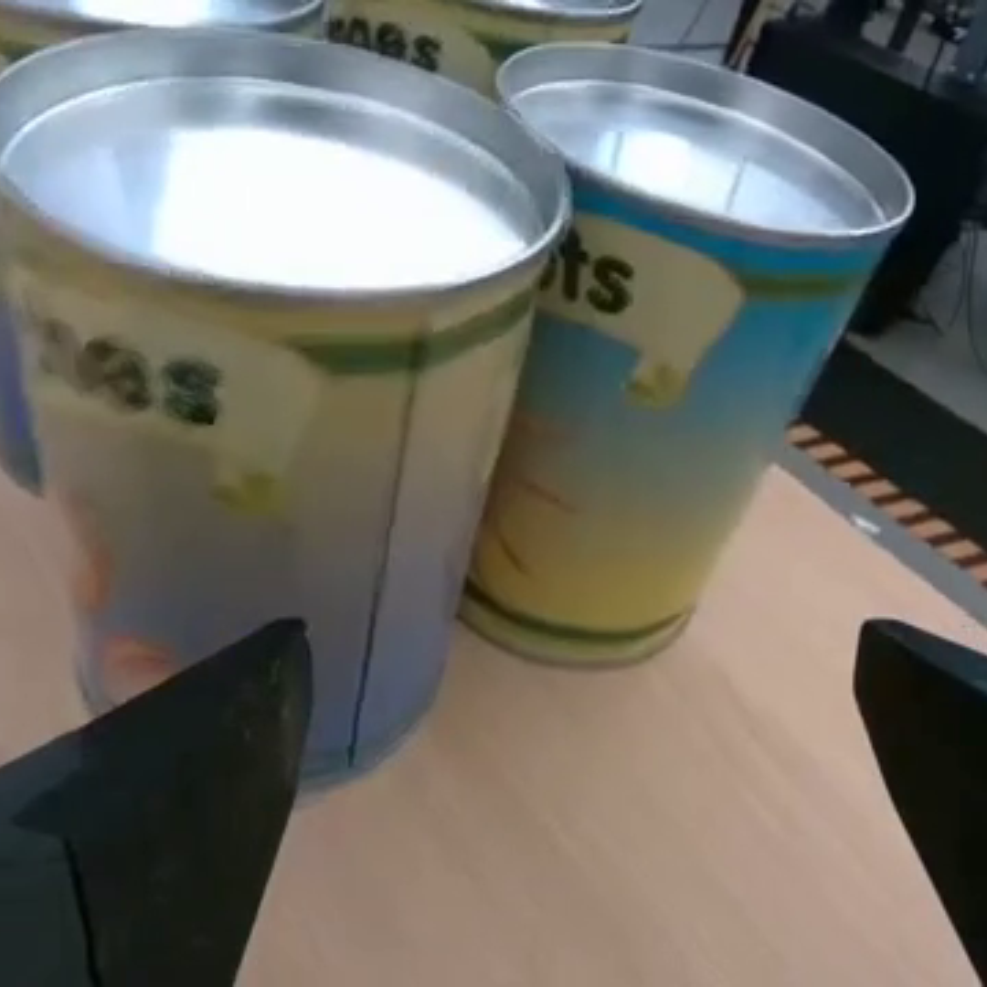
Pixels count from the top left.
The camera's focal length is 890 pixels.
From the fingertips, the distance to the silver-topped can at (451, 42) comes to 12.5 centimetres.
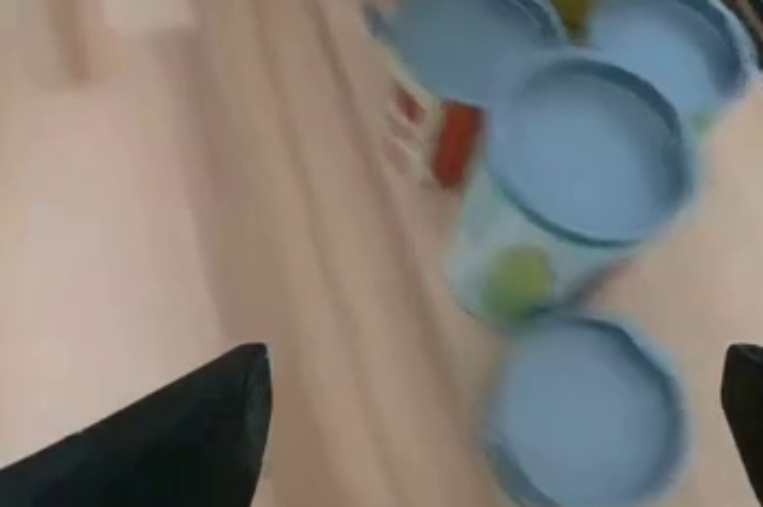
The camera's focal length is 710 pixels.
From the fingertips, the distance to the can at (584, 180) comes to 10.4 centimetres.
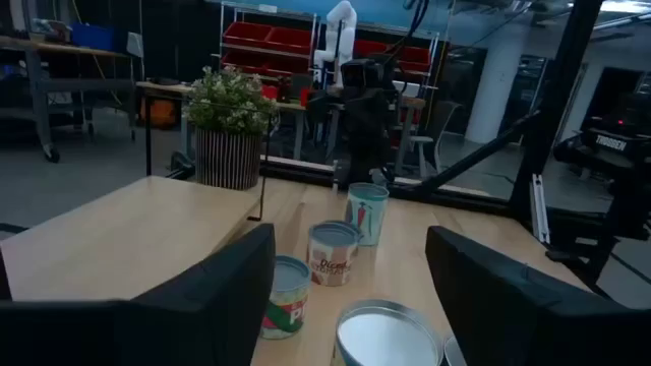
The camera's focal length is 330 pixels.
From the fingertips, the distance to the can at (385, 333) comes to 13.9 centimetres.
